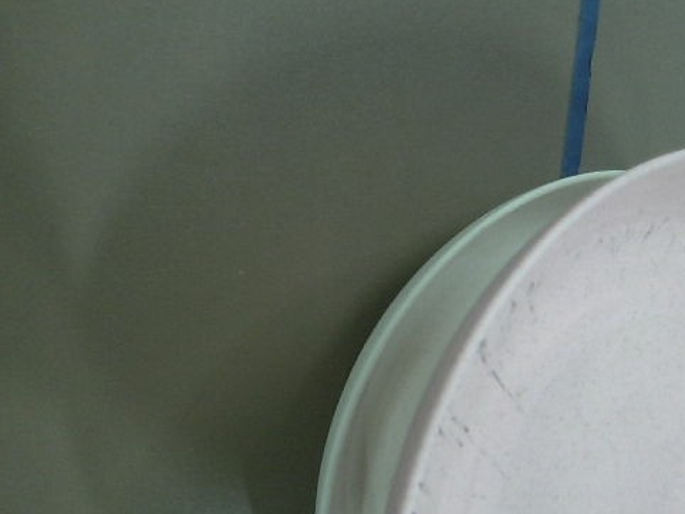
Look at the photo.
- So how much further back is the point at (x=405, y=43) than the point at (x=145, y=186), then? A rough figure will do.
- Approximately 30 millimeters.
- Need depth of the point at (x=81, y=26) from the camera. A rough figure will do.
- Approximately 175 millimeters.
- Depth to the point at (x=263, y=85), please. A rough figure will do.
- Approximately 200 millimeters.
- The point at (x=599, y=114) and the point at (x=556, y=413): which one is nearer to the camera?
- The point at (x=556, y=413).
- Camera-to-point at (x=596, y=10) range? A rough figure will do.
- Approximately 252 millimeters.
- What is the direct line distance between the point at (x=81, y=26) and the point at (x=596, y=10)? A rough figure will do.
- Approximately 185 millimeters.
